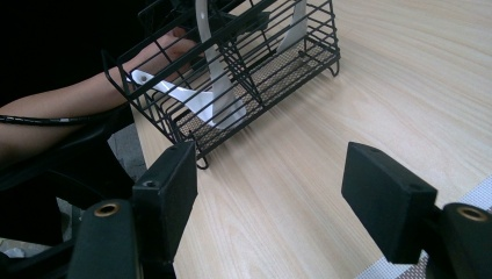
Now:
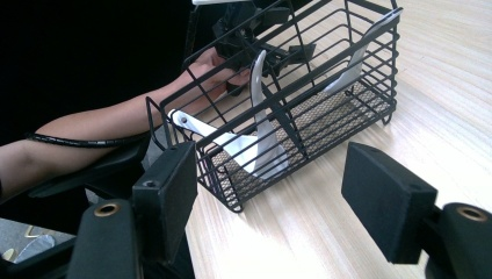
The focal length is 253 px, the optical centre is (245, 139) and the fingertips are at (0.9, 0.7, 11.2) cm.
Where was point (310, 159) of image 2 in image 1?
[266, 108]
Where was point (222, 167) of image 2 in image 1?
[185, 126]
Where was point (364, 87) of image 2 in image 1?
[312, 44]
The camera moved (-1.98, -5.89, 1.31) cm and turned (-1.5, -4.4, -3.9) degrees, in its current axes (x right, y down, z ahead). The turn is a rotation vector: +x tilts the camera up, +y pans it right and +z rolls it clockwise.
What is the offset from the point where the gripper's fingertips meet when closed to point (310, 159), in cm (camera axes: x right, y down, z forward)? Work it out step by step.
In image 1: (266, 108)
Lens distortion: small
With the camera's turn undone = (266, 108) rotated by (1.5, 4.4, 3.9) degrees = (288, 103)
Parallax in y = 103 - 159 = -56 px
Pixels from centre = 103 - 139 = -36 px
Depth = (focal length × move down - pixels from centre × move ahead) / parallax = (253 × (-5.89) - (-36) × 1.31) / (-56) = (-1490.17 - (-47.16)) / (-56) = -1443.01 / (-56) = 25.8 cm
Right of the camera = (x - centre x) × depth / focal length = (310 - 245) × 25.8 / 253 = 6.6 cm
Down from the camera = (y - centre y) × depth / focal length = (159 - 139) × 25.8 / 253 = 2.0 cm
Offset = (right, down, depth) - fingertips = (6.6, 2.0, 25.8) - (0.9, 0.7, 11.2) = (5.7, 1.3, 14.6) cm
Between the fingers? no
